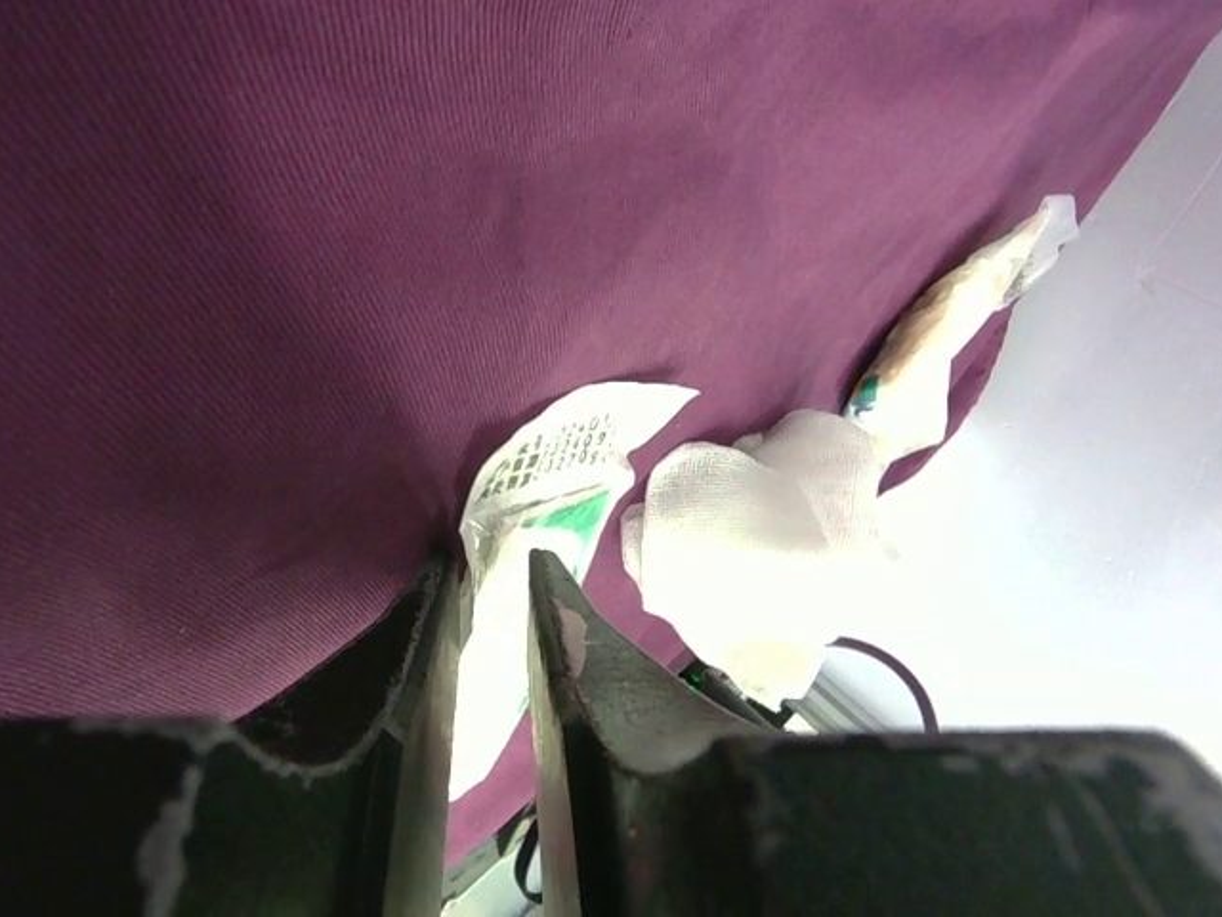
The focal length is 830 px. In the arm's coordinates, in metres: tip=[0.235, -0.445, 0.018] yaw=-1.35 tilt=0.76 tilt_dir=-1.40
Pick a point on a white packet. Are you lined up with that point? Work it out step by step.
White packet: pixel (554, 478)
Going straight down, the gripper lands at: (487, 564)
Gap right in the picture ≈ 0.017 m
Gap up in the picture ≈ 0.009 m
Picture right, in the arm's axes = (cos(yaw), sin(yaw)) = (cos(-1.35), sin(-1.35)) = (0.219, -0.976)
Picture up, in the arm's axes = (-sin(yaw), cos(yaw)) = (0.976, 0.219)
Move = gap right × picture right + gap up × picture up = 0.017 × (0.219, -0.976) + 0.009 × (0.976, 0.219) = (0.013, -0.015) m
New position = tip + move = (0.235, -0.445) + (0.013, -0.015) = (0.248, -0.460) m
Distance to move = √(0.013² + (-0.015)²) = 0.01985 m
Lined up (within 0.02 m)? 0.01985 < 0.02, so yes
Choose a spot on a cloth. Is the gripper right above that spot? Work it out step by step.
Cloth: pixel (155, 268)
Going straight down, the gripper lands at: (487, 564)
Gap right in the picture ≈ -0.034 m
Gap up in the picture ≈ 0.087 m
Picture right, in the arm's axes = (cos(yaw), sin(yaw)) = (cos(-1.35), sin(-1.35)) = (0.219, -0.976)
Picture up, in the arm's axes = (-sin(yaw), cos(yaw)) = (0.976, 0.219)
Move = gap right × picture right + gap up × picture up = -0.034 × (0.219, -0.976) + 0.087 × (0.976, 0.219) = (0.077, 0.052) m
New position = tip + move = (0.235, -0.445) + (0.077, 0.052) = (0.312, -0.393) m
Distance to move = √(0.077² + 0.052²) = 0.093 m
Lined up (within 0.02 m)? 0.093 ≥ 0.02, so no
